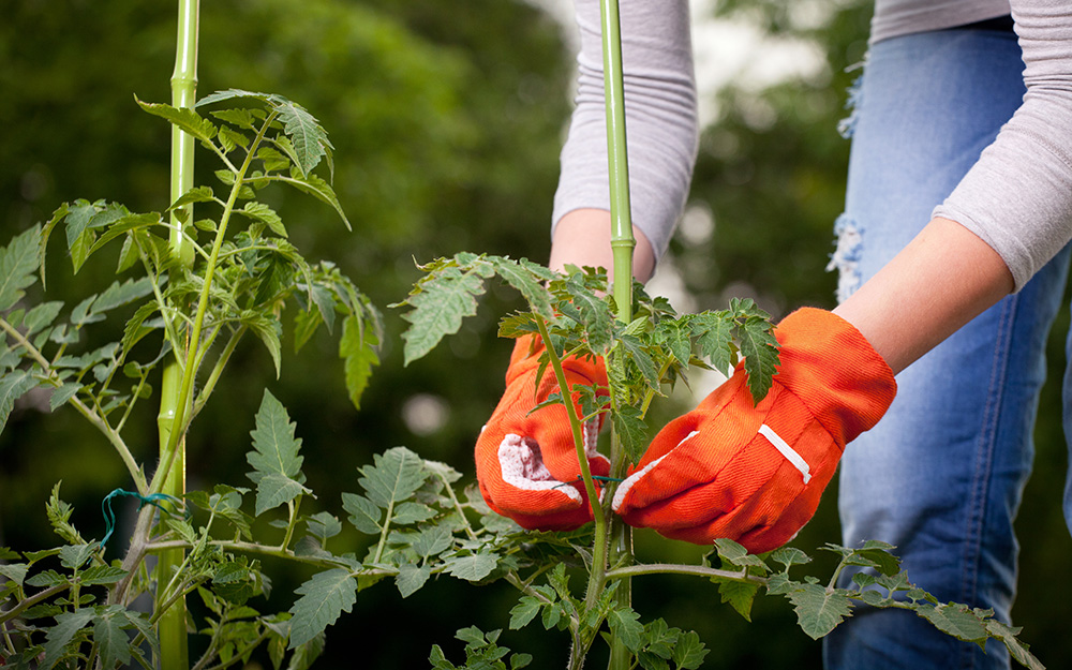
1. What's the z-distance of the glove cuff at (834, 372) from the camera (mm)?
about 793 mm
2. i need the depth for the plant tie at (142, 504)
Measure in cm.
about 80.8 cm
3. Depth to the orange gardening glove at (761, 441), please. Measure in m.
about 0.783 m
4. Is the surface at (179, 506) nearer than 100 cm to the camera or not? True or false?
true
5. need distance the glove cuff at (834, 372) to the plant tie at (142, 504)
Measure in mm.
about 453 mm
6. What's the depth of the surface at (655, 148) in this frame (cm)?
about 104.3 cm
